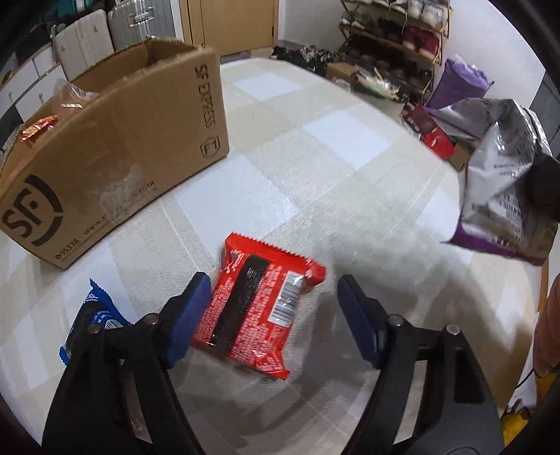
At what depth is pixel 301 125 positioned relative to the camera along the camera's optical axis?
0.313 m

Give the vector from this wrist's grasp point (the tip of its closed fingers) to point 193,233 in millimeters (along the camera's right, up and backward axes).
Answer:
(-84, 23, -82)

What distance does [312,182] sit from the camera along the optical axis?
0.258m

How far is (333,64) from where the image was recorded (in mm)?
1252

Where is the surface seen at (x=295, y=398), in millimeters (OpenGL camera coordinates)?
(17, -150, -141)

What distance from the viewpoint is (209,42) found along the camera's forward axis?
1526mm

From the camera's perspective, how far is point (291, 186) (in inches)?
9.99

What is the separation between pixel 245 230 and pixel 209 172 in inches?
3.57

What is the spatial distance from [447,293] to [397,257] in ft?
0.289

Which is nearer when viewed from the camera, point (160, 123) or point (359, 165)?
point (160, 123)

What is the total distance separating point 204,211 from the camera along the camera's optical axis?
22.6cm

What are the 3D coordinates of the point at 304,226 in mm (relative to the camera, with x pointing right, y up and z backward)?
(30, -5, -226)

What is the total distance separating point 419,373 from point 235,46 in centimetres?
263.6

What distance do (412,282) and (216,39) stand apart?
2.421 m

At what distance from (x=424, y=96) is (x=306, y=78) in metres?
1.294

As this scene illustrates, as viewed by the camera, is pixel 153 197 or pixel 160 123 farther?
pixel 153 197

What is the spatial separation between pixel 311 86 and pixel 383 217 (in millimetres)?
310

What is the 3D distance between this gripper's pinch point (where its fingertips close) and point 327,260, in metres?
0.092

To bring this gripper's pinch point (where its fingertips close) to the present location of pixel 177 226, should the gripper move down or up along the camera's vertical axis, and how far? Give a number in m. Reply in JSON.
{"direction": "up", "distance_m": 0.030}

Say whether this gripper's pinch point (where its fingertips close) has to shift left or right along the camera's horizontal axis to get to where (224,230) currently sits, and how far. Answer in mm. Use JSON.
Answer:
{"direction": "left", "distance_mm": 52}

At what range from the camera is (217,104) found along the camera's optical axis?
183mm

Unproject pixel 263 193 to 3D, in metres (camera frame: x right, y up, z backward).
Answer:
(-0.014, 0.033, -0.246)

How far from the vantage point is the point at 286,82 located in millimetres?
387

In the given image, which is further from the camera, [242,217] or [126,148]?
[242,217]

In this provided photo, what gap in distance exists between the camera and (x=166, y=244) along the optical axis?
0.205 metres
